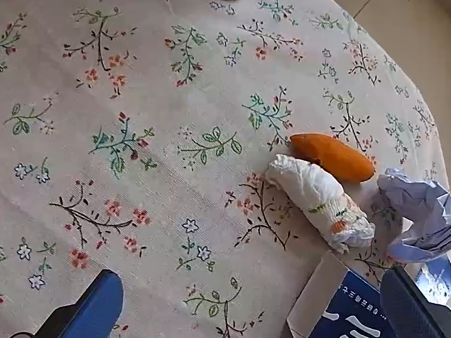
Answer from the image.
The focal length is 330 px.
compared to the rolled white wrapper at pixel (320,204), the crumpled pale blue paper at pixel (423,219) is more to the right in this shot.
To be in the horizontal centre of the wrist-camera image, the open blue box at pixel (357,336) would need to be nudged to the left.
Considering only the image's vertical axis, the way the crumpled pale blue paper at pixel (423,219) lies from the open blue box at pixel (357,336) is up.
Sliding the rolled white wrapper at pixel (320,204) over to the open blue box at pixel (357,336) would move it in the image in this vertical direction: down.
